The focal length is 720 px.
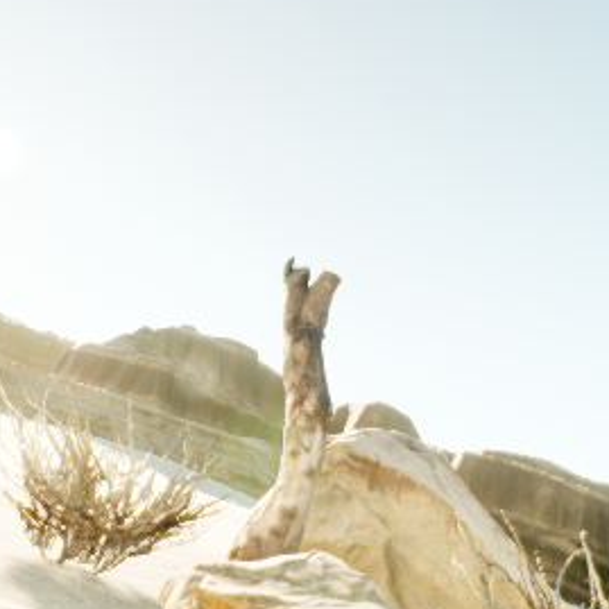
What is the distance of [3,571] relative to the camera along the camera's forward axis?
12.0 ft

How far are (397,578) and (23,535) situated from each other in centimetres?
270

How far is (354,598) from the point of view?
111 inches

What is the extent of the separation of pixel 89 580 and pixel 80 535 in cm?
36

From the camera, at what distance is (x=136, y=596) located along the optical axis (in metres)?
4.43

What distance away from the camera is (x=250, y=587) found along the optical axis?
2.92m

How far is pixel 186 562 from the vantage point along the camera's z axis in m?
7.26

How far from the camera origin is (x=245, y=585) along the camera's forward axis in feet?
9.67

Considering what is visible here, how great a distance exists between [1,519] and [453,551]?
3418 millimetres

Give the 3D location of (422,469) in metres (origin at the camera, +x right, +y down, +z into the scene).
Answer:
(0.77, 1.20, 5.37)

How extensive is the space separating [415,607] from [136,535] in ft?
6.26

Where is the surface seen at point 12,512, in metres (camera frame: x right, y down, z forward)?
(-2.64, 1.91, 6.07)

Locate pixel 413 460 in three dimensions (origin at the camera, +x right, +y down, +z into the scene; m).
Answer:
(0.72, 1.15, 5.43)

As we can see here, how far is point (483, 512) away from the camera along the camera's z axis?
557 centimetres

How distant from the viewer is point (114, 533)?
4335 millimetres

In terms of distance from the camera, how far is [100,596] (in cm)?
401
